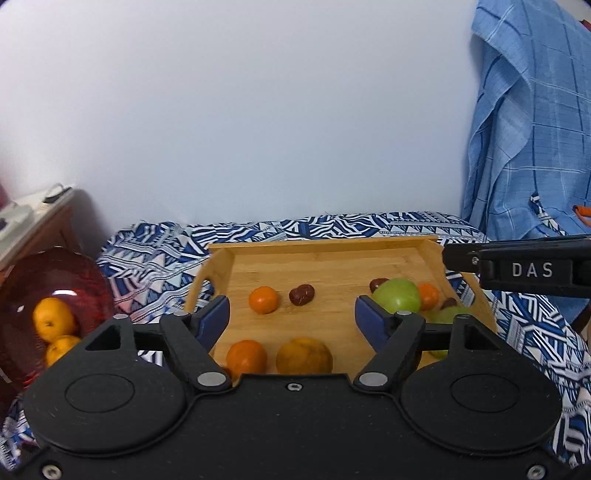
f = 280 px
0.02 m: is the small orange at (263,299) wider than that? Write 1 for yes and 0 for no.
1

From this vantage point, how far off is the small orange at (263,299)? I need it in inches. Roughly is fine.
It's 12 in away.

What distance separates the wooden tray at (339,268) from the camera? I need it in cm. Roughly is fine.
It's 39 cm away.

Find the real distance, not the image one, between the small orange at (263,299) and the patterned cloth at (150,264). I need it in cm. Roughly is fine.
Just about 23 cm.

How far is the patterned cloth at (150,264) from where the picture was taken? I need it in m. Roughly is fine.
0.42 m.

